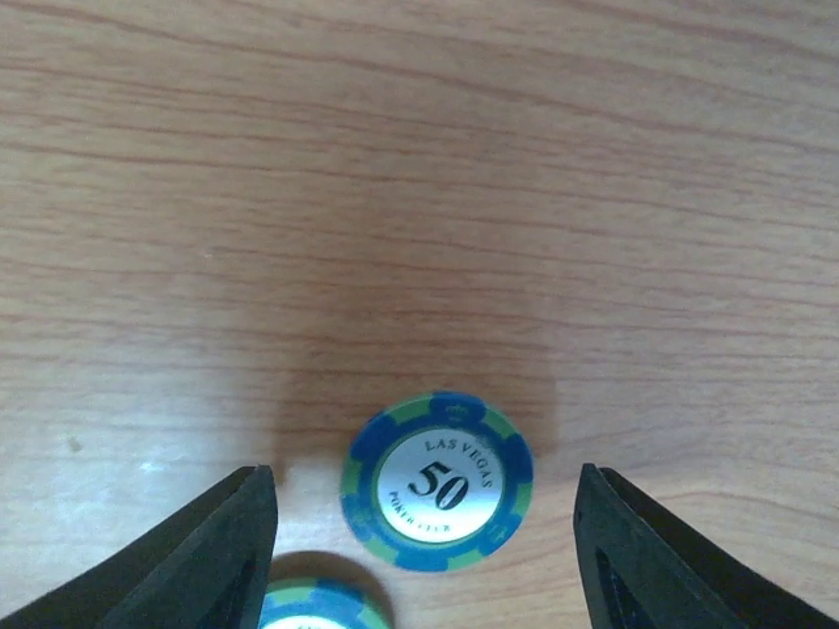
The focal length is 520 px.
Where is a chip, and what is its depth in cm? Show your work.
Pixel: (438, 471)
Edges: (342, 481), (532, 481)
Span in the image = 532 - 342 = 190 px
Real span ≈ 3.9 cm
Depth = focal length * real span / span in the image = 520 * 3.9 / 190 = 10.7 cm
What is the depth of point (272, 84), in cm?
8.9
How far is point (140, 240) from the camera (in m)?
0.092
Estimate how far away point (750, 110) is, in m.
0.098
